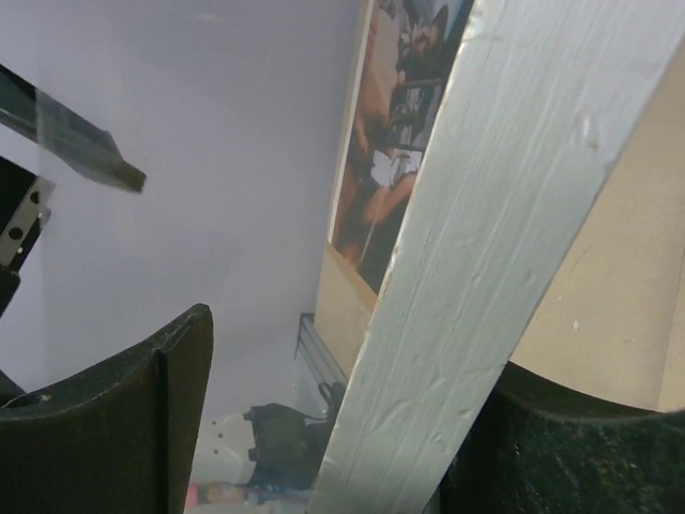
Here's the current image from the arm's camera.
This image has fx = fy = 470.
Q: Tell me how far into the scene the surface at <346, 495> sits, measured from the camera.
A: It's about 83 mm away.
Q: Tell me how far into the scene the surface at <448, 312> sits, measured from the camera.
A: It's about 66 mm away.
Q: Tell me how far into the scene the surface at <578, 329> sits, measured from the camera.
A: It's about 305 mm away.
